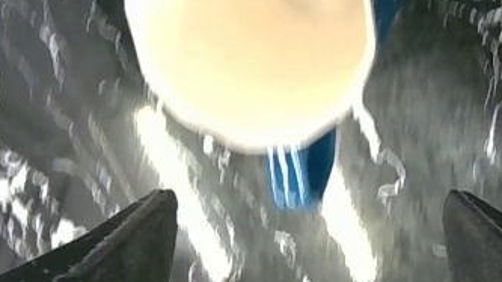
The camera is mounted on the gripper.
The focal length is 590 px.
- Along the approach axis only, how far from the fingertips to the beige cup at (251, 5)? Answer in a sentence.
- The along-axis distance from the fingertips to the beige cup at (251, 5) works out to 7.3 centimeters.
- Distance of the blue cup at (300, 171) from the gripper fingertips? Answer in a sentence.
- The blue cup at (300, 171) is located 6.1 centimeters from the end effector's fingertips.
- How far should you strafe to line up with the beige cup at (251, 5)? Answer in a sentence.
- Laterally, the beige cup at (251, 5) lies away from the gripper tips by 1.9 centimeters left.
